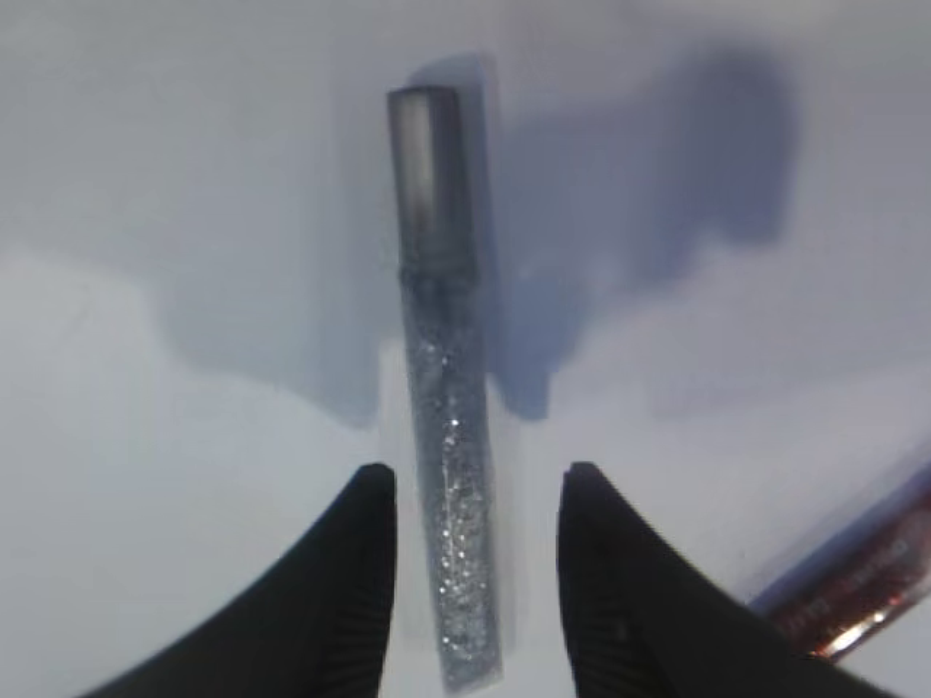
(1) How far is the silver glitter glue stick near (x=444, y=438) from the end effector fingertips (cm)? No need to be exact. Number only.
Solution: 2
